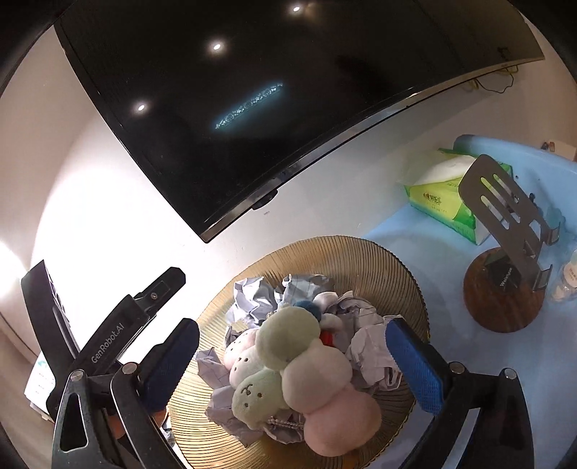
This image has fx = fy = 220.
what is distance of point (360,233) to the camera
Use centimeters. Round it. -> 44
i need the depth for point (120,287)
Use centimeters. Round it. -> 41
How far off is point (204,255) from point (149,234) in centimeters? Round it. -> 12
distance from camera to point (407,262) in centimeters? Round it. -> 32
